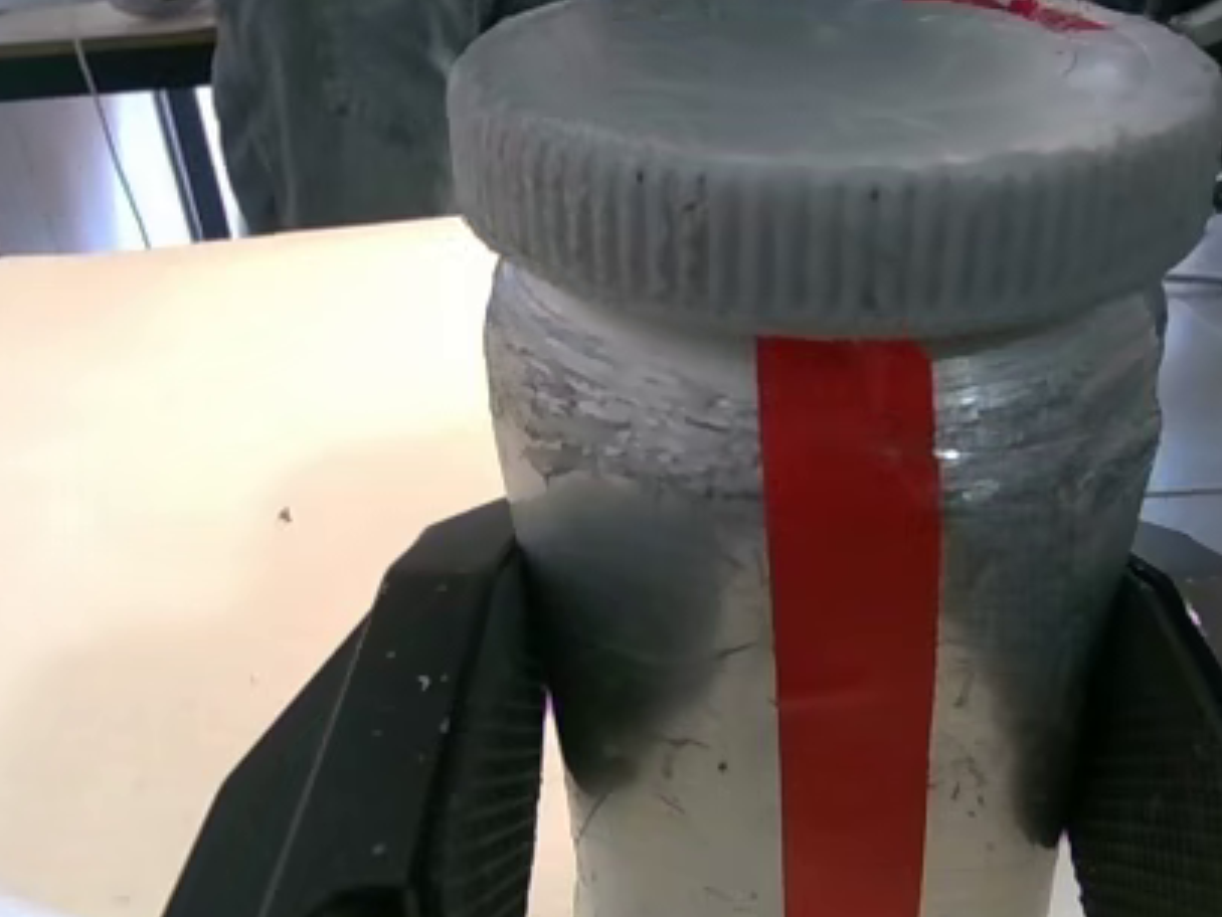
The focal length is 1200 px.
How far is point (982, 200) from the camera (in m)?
0.059
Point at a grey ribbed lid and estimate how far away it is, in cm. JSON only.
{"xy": [786, 155], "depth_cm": 5.9}
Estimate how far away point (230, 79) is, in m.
0.954
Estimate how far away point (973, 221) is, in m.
0.059
